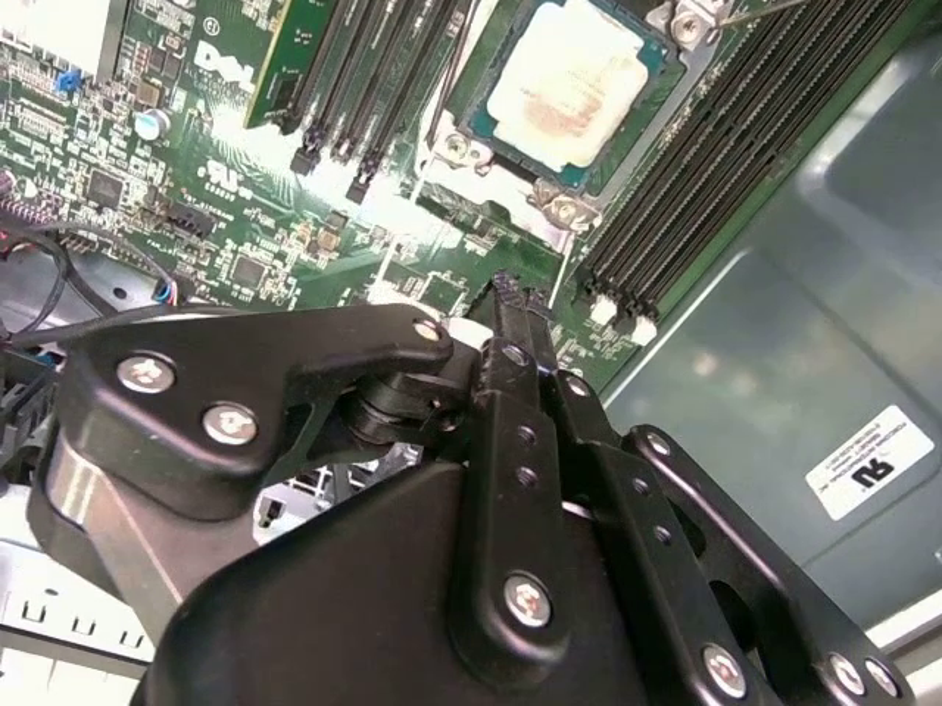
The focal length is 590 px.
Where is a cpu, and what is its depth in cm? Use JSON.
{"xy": [571, 94], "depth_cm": 19.2}
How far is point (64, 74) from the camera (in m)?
0.19
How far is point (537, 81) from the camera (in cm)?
19.0
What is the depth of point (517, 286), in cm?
16.2
